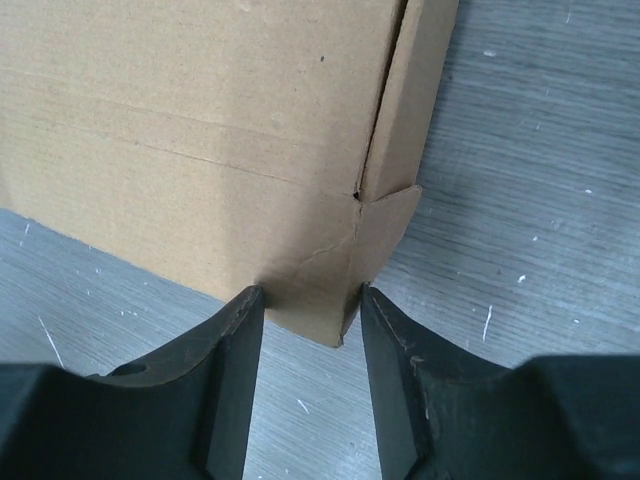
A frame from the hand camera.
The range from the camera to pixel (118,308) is 27.4 cm.
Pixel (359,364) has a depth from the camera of 20.5 cm.
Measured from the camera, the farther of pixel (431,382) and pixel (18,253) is pixel (18,253).
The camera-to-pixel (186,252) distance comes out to 15.5 cm.
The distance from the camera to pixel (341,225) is 12.4 cm.
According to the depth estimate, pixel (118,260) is 26.3 cm from the camera.
